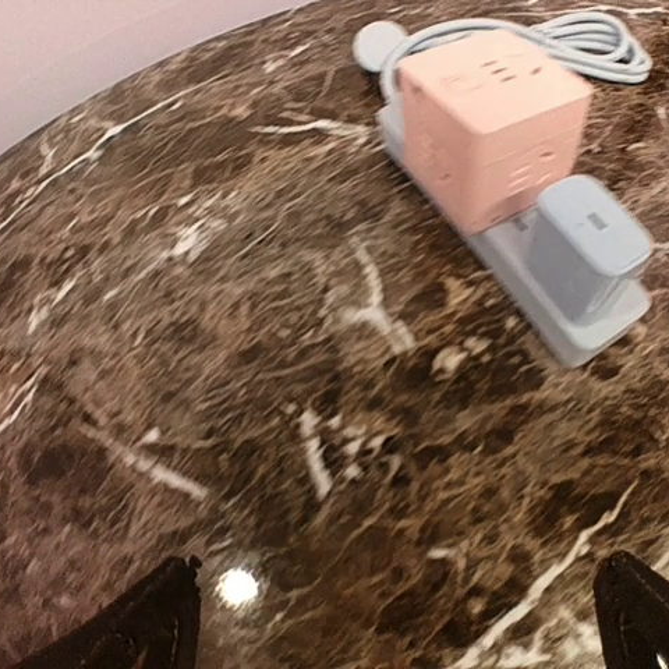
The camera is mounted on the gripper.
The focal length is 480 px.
the cube seen at 492,110 lateral offset from jaws	right: 0.033 m
the cube seen at 492,110 up/down offset (gripper frame)	up: 0.097 m
TCP approach distance the cube seen at 492,110	0.114 m
